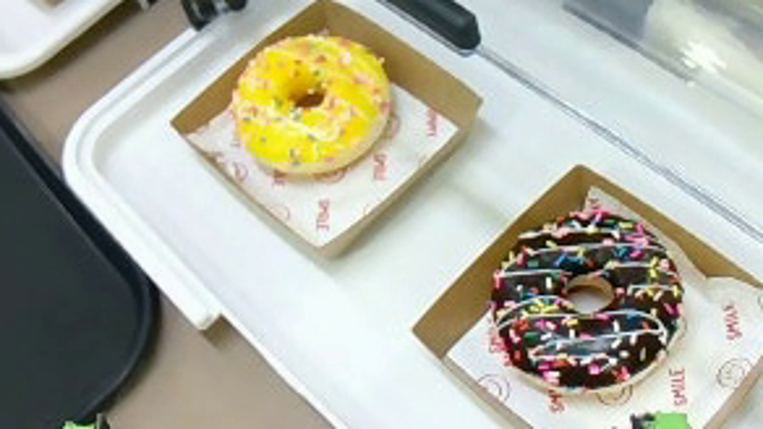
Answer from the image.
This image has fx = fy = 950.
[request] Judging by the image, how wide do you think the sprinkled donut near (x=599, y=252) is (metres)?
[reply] About 0.091 m across.
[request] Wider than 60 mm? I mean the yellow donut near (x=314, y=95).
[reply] Yep
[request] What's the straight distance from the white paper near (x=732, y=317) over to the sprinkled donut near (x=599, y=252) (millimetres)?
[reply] Roughly 74 mm in a straight line.
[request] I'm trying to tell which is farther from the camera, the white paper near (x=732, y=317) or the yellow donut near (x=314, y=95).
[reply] The yellow donut, it's more distant.
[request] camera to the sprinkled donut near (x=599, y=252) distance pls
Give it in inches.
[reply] I'd say 17.9 in.
